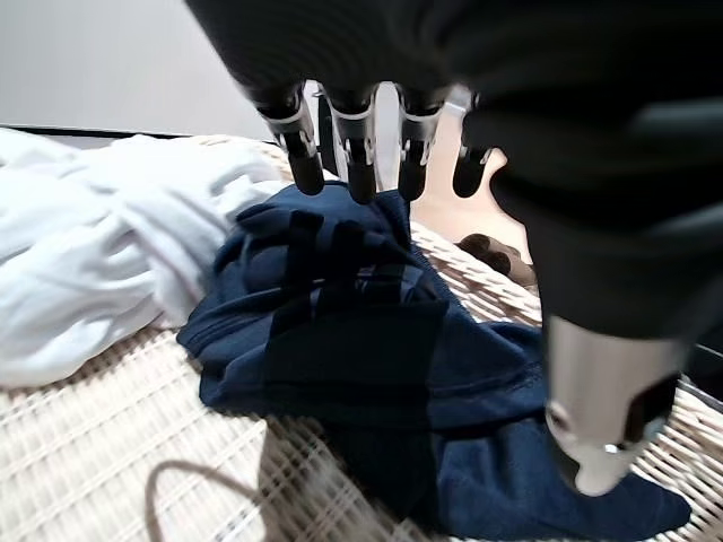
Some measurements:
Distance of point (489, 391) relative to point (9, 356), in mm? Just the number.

243

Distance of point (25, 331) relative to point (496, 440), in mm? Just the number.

246

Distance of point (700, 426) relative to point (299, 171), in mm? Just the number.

263

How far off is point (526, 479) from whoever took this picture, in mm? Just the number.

165

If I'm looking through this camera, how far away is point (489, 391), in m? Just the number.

0.183

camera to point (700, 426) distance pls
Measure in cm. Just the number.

20.3

